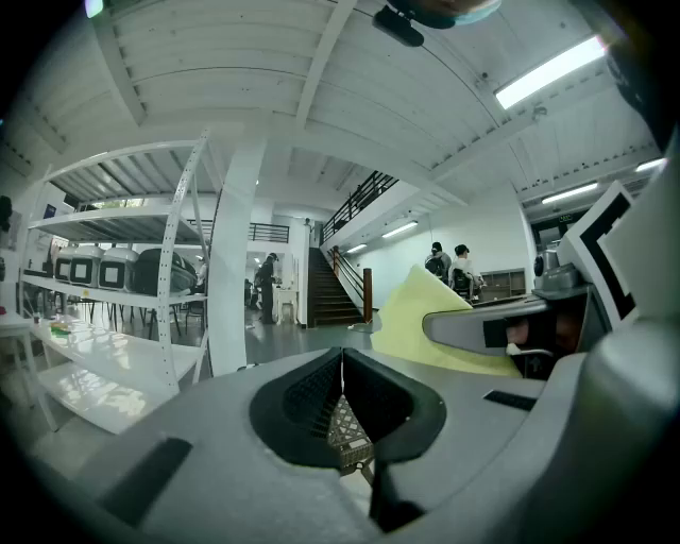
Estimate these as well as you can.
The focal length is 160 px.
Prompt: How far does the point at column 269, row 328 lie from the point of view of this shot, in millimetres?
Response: 3046 millimetres

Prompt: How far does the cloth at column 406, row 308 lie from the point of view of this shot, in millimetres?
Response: 155 millimetres

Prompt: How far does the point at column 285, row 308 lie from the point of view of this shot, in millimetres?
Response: 3599 millimetres

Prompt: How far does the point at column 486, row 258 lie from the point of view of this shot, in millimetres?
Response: 2365 millimetres

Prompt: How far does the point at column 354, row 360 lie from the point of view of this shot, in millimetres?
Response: 92 millimetres

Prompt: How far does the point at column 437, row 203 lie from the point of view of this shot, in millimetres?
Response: 3152 millimetres

